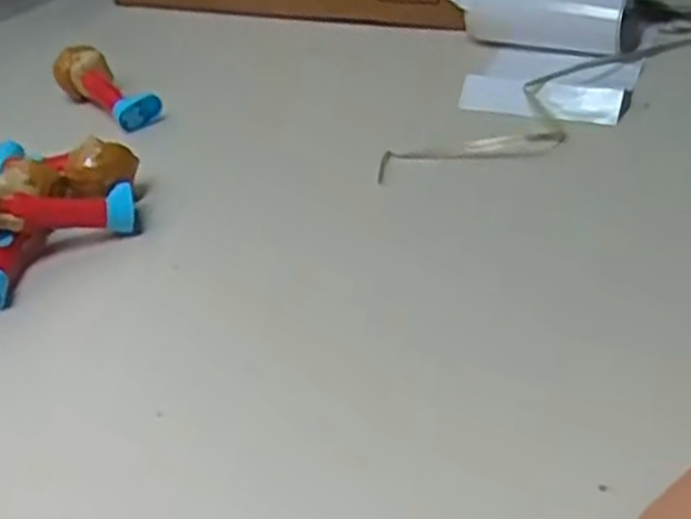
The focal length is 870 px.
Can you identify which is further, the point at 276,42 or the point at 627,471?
the point at 276,42

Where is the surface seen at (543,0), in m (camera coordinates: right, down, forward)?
(0.171, -0.224, 0.745)

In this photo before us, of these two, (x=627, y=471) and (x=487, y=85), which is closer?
(x=487, y=85)

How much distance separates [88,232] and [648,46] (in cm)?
48.4

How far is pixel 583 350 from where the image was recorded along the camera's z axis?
2.541 ft

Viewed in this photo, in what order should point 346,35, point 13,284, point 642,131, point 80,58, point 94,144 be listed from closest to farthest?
point 13,284
point 94,144
point 642,131
point 80,58
point 346,35

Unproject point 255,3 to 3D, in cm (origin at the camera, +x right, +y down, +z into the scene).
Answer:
(-9.5, -26.9, 92.0)

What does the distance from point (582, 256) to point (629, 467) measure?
231 millimetres

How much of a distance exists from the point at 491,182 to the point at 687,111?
219mm

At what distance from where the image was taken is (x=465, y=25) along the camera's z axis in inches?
30.82

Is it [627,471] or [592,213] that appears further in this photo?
[627,471]

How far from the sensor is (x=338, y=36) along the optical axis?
89.5cm

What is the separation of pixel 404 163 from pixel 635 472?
40.1 cm

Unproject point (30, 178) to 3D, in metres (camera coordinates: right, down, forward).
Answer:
(-0.209, -0.054, 0.590)

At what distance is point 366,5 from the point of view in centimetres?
84.3

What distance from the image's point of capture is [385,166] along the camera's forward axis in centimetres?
64.0

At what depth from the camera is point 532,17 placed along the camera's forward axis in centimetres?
74.9

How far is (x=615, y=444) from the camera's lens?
2.691 feet

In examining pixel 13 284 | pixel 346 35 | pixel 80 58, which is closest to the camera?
pixel 13 284

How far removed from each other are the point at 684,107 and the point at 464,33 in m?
0.205

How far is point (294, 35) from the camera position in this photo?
92.2 centimetres

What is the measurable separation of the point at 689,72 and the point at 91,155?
19.42 inches

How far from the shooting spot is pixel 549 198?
2.263 ft
